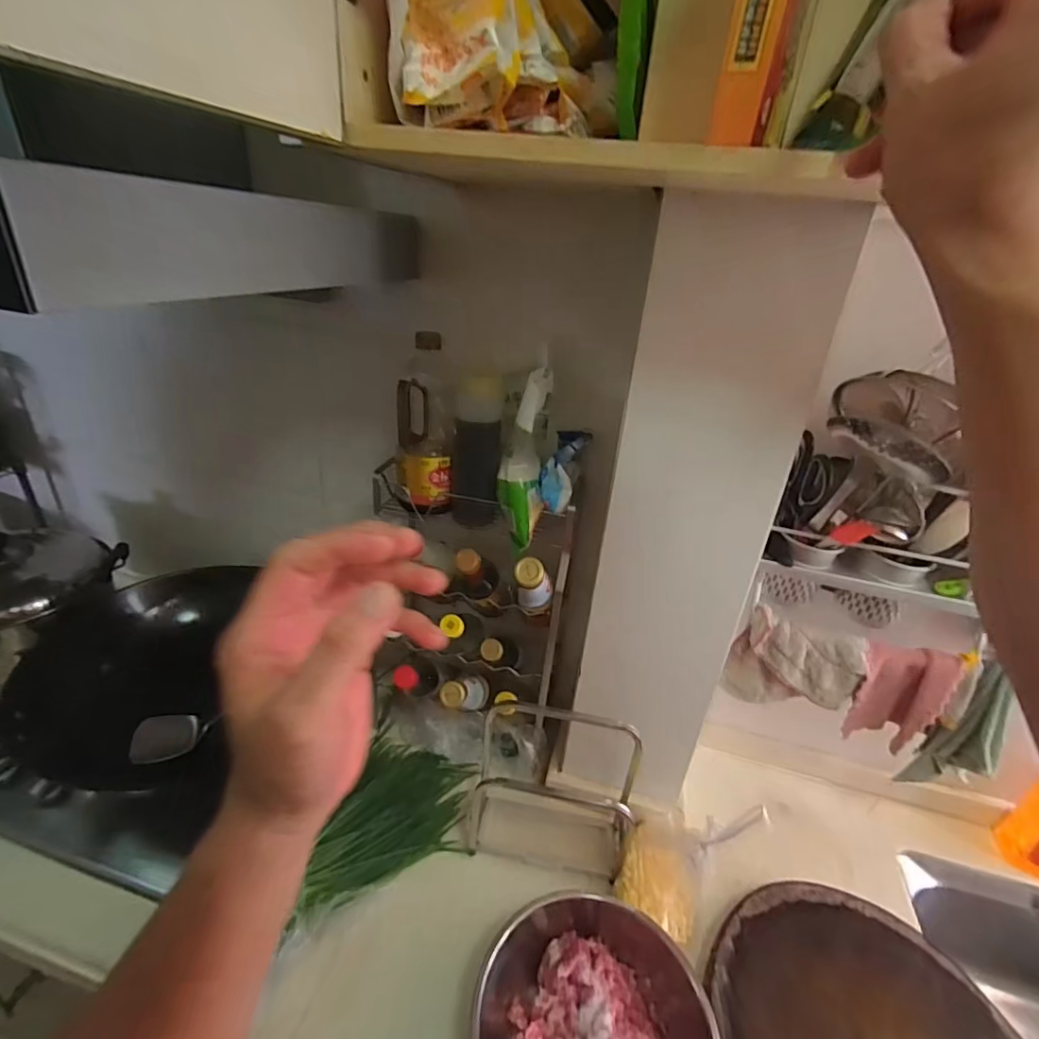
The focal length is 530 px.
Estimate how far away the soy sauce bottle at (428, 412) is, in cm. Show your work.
Endpoints: (422, 330), (425, 514)
Actual span ≈ 26.1 cm
Span in pixels = √((425 − 422)² + (514 − 330)²) = 184 px
Depth = focal length × actual span ÷ span in pixels = 530 × 26.1 ÷ 184 = 75.2 cm
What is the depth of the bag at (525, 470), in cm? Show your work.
Endpoints: (533, 369), (517, 554)
Actual span ≈ 24.1 cm
Span in pixels = √((533 − 517)² + (554 − 369)²) = 186 px
Depth = focal length × actual span ÷ span in pixels = 530 × 24.1 ÷ 186 = 68.7 cm
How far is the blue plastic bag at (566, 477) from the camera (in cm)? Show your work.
Endpoints: (574, 431), (549, 513)
Actual span ≈ 12.1 cm
Span in pixels = √((574 − 549)² + (513 − 431)²) = 86 px
Depth = focal length × actual span ÷ span in pixels = 530 × 12.1 ÷ 86 = 74.6 cm
